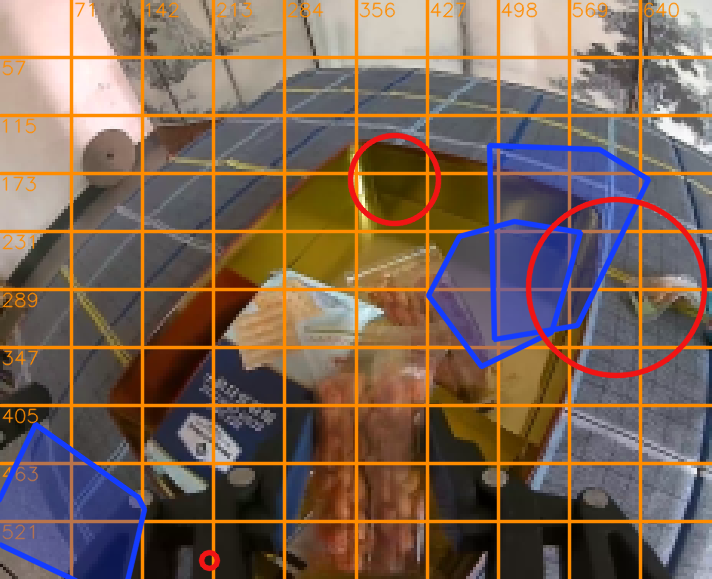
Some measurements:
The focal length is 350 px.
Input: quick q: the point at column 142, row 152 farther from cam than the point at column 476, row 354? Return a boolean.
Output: True
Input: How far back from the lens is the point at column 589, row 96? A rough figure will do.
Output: Around 0.64 m
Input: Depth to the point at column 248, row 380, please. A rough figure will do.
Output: Around 0.14 m
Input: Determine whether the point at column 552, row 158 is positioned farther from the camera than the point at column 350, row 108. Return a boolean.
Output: False
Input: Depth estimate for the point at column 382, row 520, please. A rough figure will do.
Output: Around 0.08 m
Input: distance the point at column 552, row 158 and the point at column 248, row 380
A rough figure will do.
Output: Around 0.31 m
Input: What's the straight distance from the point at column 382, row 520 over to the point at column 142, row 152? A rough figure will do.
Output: Around 3.21 m
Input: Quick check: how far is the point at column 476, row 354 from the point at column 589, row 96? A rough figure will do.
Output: Around 0.92 m
